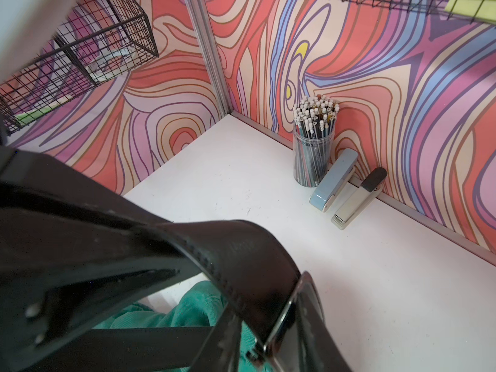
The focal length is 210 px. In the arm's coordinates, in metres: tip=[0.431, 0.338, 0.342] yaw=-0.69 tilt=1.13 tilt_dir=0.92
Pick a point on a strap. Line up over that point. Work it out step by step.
Strap: pixel (241, 251)
Going straight down, the gripper lands at: (286, 345)
Error right in the picture ≈ -0.013 m
Error up in the picture ≈ 0.016 m
Picture right, in the arm's axes = (cos(yaw), sin(yaw)) = (cos(-0.69), sin(-0.69)) = (0.771, -0.637)
Picture up, in the arm's axes = (-sin(yaw), cos(yaw)) = (0.637, 0.771)
Move = error right × picture right + error up × picture up = -0.013 × (0.771, -0.637) + 0.016 × (0.637, 0.771) = (0.000, 0.021) m
New position = tip + move = (0.431, 0.338) + (0.000, 0.021) = (0.431, 0.359) m
Distance to move = √(0.000² + 0.021²) = 0.021 m
Lined up already (within 0.02 m)? 0.021 ≥ 0.02, so no
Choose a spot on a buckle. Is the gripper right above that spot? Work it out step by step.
Buckle: pixel (292, 321)
Going straight down, the gripper lands at: (286, 345)
Error right in the picture ≈ 0.009 m
Error up in the picture ≈ -0.009 m, ignoring height (the point only appears above the landing spot because of the viewpoint)
Picture right, in the arm's axes = (cos(yaw), sin(yaw)) = (cos(-0.69), sin(-0.69)) = (0.771, -0.637)
Picture up, in the arm's axes = (-sin(yaw), cos(yaw)) = (0.637, 0.771)
Move = error right × picture right + error up × picture up = 0.009 × (0.771, -0.637) + (-0.009) × (0.637, 0.771) = (0.001, -0.013) m
New position = tip + move = (0.431, 0.338) + (0.001, -0.013) = (0.432, 0.325) m
Distance to move = √(0.001² + (-0.013)²) = 0.013 m
Lined up (within 0.02 m)? 0.013 < 0.02, so yes
